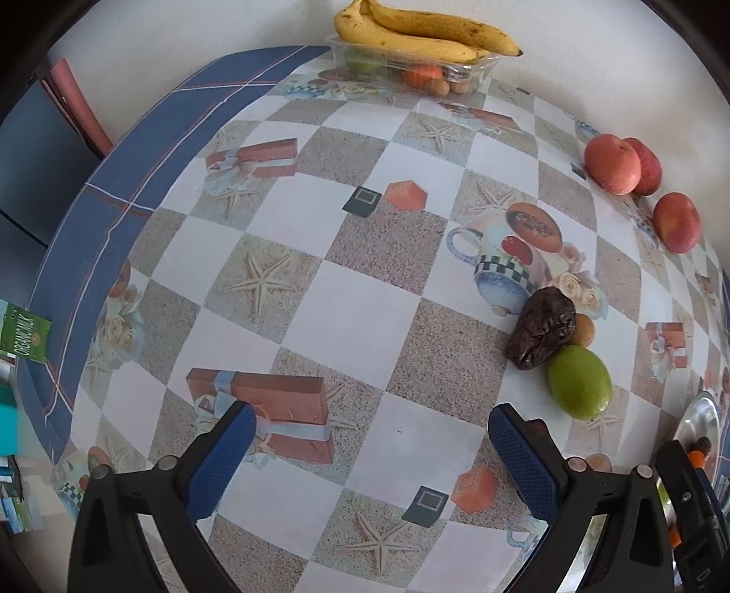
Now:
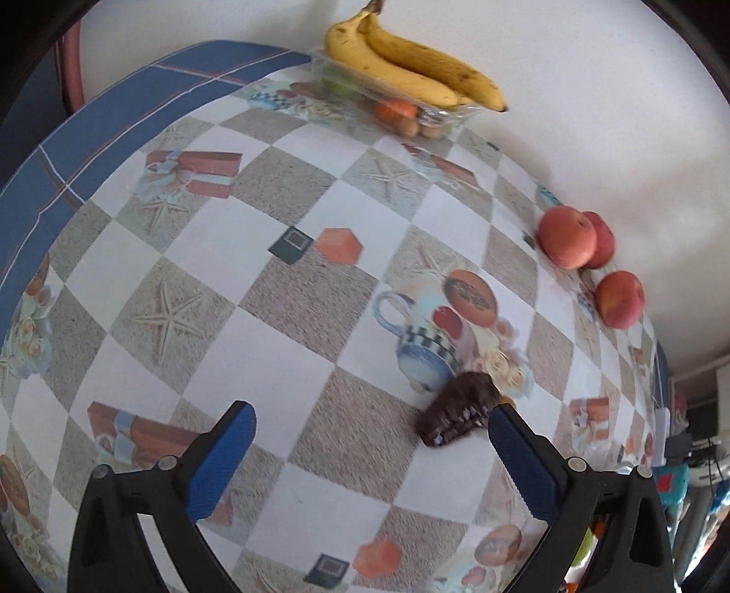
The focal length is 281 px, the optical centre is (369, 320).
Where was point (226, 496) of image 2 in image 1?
[326, 435]
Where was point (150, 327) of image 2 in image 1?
[243, 292]
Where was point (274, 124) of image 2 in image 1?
[317, 109]
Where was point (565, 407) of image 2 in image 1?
[641, 330]
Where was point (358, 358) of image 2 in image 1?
[441, 288]
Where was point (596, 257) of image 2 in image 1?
[645, 180]
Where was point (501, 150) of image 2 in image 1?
[531, 93]
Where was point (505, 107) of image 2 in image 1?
[520, 51]
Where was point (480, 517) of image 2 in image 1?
[570, 445]
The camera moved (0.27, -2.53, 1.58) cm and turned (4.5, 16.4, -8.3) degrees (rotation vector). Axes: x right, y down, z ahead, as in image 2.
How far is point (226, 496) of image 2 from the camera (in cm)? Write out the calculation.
Same point in image 1: (326, 435)
Lens distortion: too large to triangulate
Depth: about 11.3 cm
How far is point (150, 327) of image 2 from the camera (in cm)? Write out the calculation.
Same point in image 1: (243, 292)
Lens distortion: too large to triangulate
Depth: about 12.6 cm
